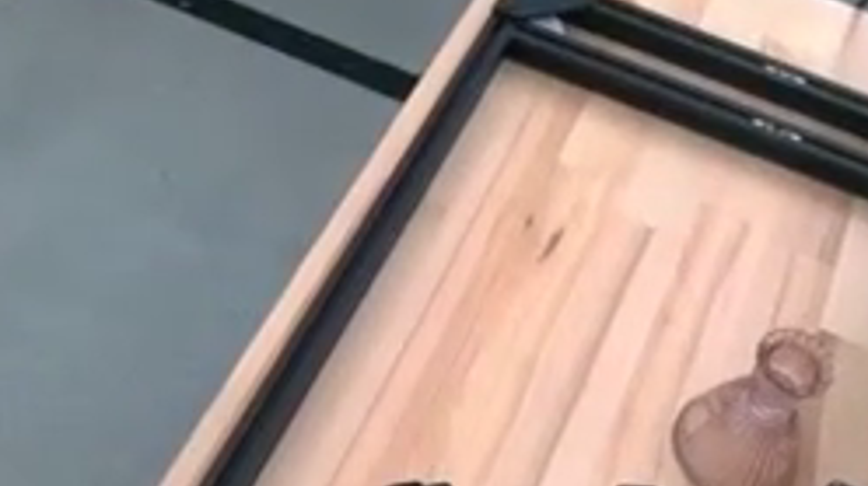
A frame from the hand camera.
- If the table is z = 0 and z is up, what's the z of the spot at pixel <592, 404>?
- 0 millimeters
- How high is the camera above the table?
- 528 millimeters
